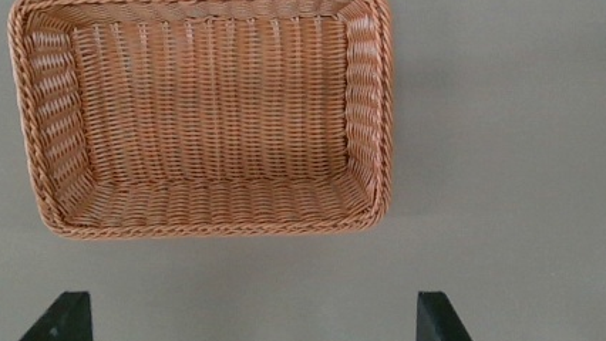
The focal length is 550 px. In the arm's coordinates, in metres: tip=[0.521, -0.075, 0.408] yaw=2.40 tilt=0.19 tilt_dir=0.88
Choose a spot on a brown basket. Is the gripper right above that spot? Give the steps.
Brown basket: at (379, 104)
Spot straight below the gripper: (275, 49)
Gap right in the picture ≈ 0.094 m
Gap up in the picture ≈ -0.042 m
Picture right, in the arm's axes = (cos(yaw), sin(yaw)) = (cos(2.40), sin(2.40)) = (-0.737, 0.675)
Picture up, in the arm's axes = (-sin(yaw), cos(yaw)) = (-0.675, -0.737)
Move = gap right * picture right + gap up * picture up = 0.094 * (-0.737, 0.675) + (-0.042) * (-0.675, -0.737) = (-0.041, 0.094) m
New position = tip + move = (0.521, -0.075) + (-0.041, 0.094) = (0.480, 0.019) m
Distance to move = sqrt((-0.041)^2 + 0.094^2) = 0.103 m
Lined up (within 0.02 m)? 0.103 >= 0.02, so no
